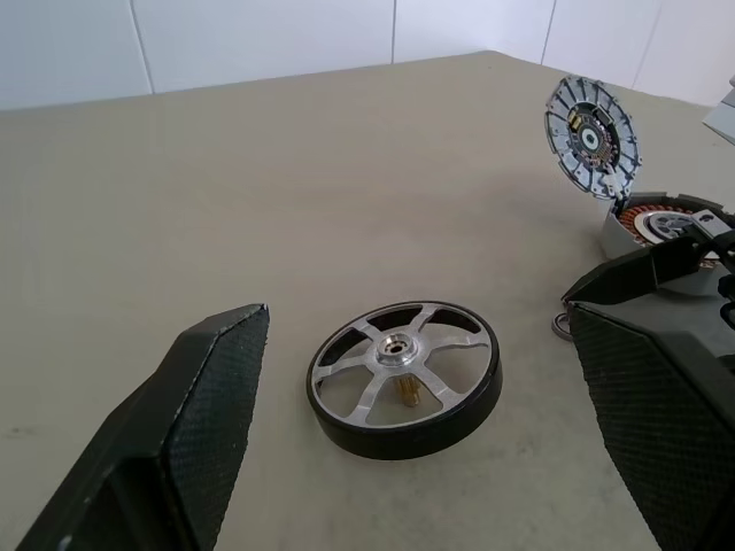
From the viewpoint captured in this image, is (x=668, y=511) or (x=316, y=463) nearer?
(x=668, y=511)

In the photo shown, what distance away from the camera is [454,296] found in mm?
253

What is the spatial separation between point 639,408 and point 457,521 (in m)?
0.102

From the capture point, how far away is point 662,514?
0.070 meters

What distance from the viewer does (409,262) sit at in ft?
0.914

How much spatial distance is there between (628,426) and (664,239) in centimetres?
22.6

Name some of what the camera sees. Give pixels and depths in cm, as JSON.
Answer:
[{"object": "spoked rotor", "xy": [404, 377], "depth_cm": 18.6}]

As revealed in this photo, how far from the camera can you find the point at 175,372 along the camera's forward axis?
0.220 feet

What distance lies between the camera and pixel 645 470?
0.241ft

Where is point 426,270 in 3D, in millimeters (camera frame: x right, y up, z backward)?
(35, 6, -272)

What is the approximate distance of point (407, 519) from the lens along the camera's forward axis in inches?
6.20

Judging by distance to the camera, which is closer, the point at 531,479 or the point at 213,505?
the point at 213,505

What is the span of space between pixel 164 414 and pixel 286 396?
0.140m

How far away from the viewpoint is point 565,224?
1.049 feet

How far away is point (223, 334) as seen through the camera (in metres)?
0.077

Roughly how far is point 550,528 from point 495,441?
36 millimetres

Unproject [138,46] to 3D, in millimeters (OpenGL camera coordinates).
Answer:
(-279, 287, -549)

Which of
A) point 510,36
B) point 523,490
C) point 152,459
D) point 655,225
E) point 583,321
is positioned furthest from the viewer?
point 510,36
